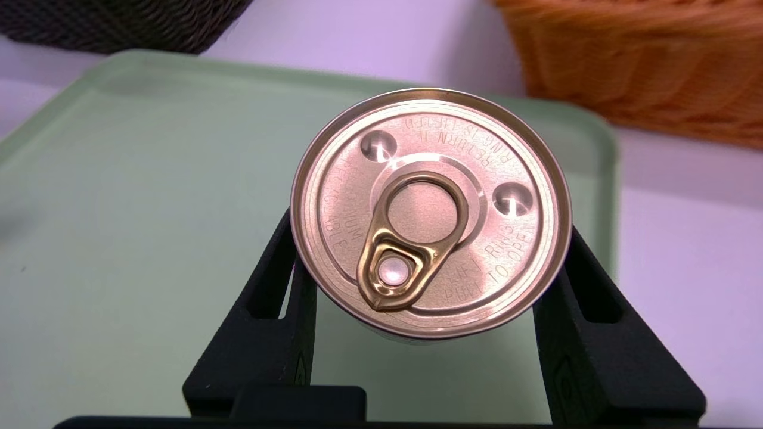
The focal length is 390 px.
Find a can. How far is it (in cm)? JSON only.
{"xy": [430, 209], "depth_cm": 9.4}
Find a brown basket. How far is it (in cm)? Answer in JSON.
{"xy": [653, 61], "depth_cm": 17.0}
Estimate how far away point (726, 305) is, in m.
0.163
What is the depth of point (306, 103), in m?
0.267
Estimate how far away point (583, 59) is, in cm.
18.2
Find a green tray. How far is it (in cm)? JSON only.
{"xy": [149, 164], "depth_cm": 24.9}
